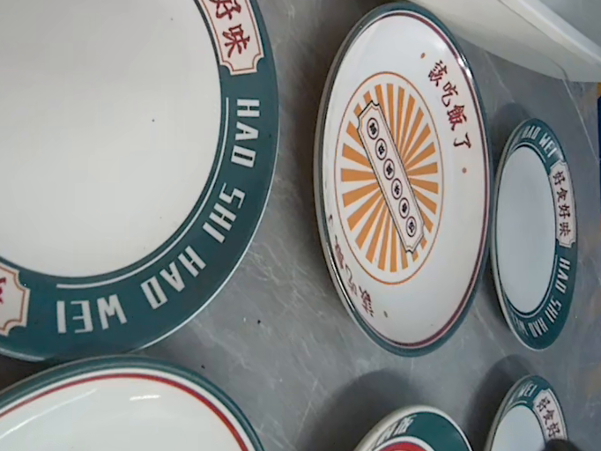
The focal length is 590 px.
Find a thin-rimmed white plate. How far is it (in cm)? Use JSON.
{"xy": [403, 139], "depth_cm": 38.8}
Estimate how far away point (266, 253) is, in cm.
30.3
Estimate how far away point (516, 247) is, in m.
0.508
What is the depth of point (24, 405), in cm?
19.1
